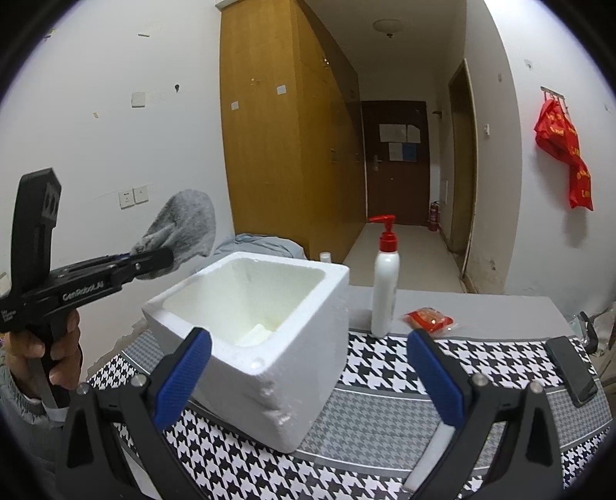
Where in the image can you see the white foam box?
[266,339]

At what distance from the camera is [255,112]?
4.158 feet

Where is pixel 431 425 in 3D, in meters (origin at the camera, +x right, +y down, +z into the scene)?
(0.148, 0.199, 0.205)

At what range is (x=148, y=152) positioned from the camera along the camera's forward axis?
919 millimetres

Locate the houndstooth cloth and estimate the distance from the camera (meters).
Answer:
(385, 369), 0.306 meters

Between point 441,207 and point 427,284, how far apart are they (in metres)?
1.735

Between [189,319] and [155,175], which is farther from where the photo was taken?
[155,175]

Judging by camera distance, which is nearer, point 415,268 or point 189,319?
point 189,319

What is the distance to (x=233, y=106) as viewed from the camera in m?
1.294

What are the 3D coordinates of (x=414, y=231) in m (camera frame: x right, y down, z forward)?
(1.599, -0.453, 3.281)

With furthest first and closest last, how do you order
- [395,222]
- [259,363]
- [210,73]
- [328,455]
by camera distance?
1. [395,222]
2. [210,73]
3. [328,455]
4. [259,363]

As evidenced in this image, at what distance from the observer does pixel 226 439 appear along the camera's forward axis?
214 millimetres

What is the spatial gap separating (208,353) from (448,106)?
317.1 centimetres

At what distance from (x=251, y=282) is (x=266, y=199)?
1.263m

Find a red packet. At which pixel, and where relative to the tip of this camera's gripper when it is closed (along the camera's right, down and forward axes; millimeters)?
[429,319], offset (208, 64, 231)

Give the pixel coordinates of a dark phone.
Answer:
(572, 371)

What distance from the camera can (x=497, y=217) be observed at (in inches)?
44.92

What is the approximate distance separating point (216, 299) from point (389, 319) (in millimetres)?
267

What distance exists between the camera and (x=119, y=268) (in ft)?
0.438

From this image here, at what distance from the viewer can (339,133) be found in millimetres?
2054

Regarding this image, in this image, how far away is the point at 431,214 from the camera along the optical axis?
10.614 ft
